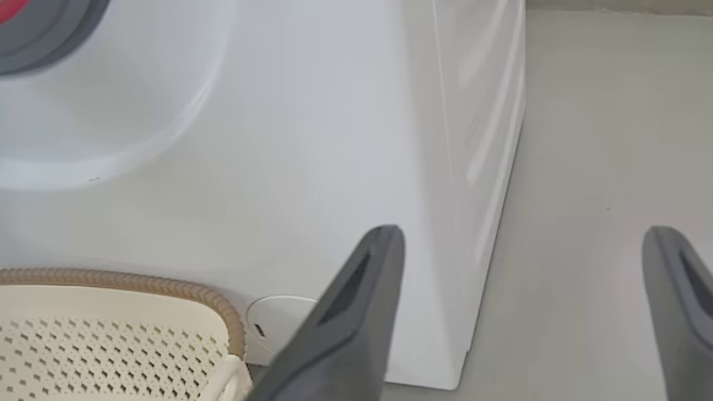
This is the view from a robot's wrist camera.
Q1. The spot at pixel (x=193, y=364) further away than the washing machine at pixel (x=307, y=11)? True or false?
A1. True

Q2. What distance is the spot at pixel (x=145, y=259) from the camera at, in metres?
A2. 0.461 m

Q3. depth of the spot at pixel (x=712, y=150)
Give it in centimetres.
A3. 63.1 cm

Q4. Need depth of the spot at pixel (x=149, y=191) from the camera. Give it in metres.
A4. 0.404 m

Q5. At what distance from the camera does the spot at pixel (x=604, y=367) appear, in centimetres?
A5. 48.1 cm

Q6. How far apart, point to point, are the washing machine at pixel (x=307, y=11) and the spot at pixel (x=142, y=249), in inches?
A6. 9.6 in

